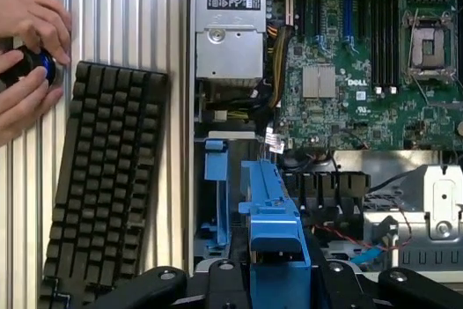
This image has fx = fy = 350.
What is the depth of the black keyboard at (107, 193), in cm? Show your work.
Physical span ≈ 11.9 cm
Endpoints: (58, 185), (148, 200)
Apparent span = √((148 - 58)² + (200 - 185)²) = 91 px
Depth = focal length × physical span / apparent span = 350 × 11.9 / 91 = 45.8 cm
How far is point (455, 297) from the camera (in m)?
0.086
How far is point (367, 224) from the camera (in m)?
0.397
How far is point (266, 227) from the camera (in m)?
0.107
